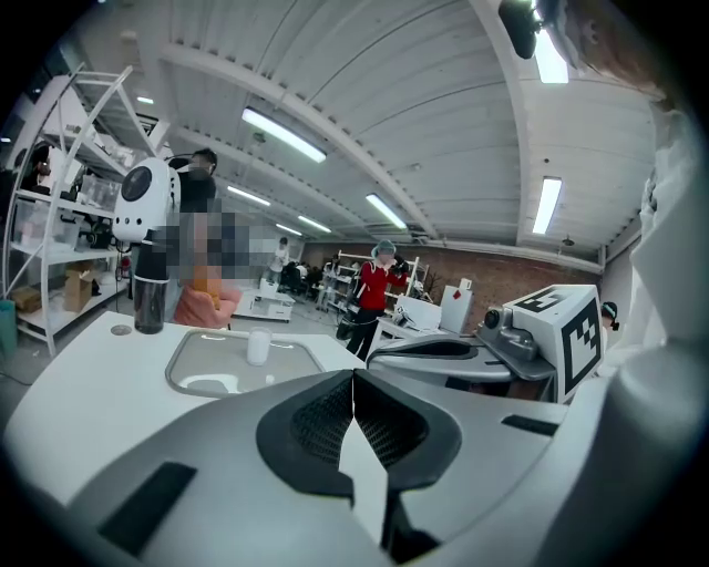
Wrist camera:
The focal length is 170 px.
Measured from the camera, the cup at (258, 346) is 362 mm away.
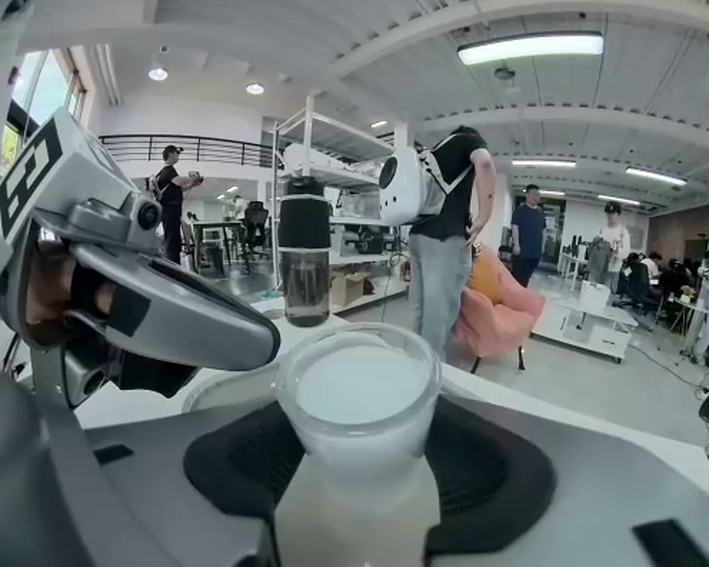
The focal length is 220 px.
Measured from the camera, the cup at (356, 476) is 64 mm away.
